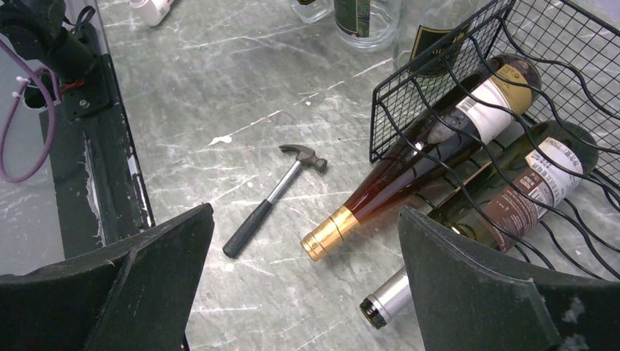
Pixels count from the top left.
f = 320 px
camera frame: the location of the small hammer located at (306, 159) relative to the rack located at (547, 31), as left/right, up/down, forward/back distances? Answer in inches.

13.7 inches left, 7.4 inches down, 1.9 inches back

is the gold cap located at (341, 223) less than 0.46 inches across

nope

Would a person carrying the rack located at (547, 31) over to the gold cap located at (341, 223) have to move it toward the right or the left side of the photo?

left

When the gold cap located at (341, 223) is moved to the rack located at (547, 31), is the motion up or down in the image?

up

